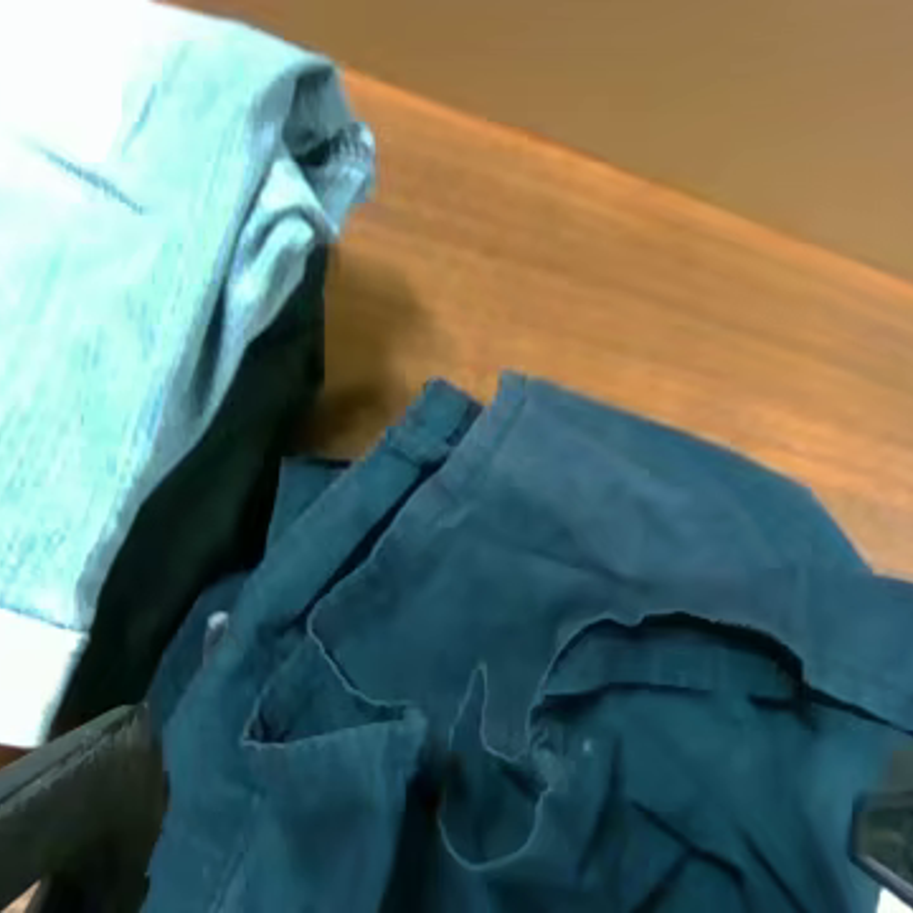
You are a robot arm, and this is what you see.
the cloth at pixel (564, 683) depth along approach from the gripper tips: 165 millimetres
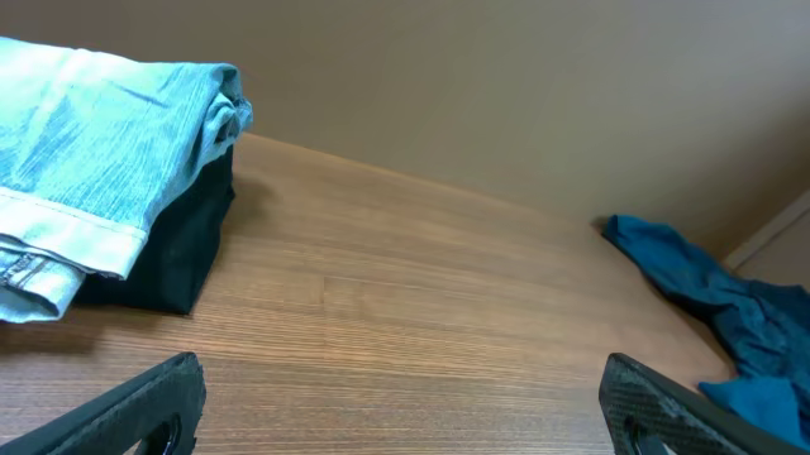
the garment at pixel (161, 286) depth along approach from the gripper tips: 165 millimetres
